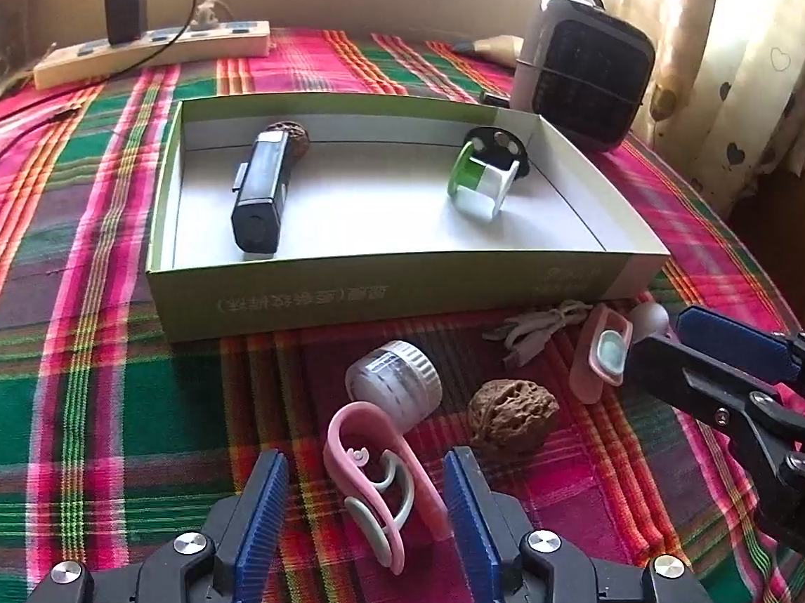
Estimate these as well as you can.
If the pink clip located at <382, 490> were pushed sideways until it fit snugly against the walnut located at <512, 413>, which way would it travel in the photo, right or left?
Right.

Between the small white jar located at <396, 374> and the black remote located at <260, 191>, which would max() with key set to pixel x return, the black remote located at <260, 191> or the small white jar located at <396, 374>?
The small white jar.

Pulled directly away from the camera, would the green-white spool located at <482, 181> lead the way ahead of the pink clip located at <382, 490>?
Yes.

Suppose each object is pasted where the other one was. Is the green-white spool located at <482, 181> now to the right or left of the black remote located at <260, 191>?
Left.

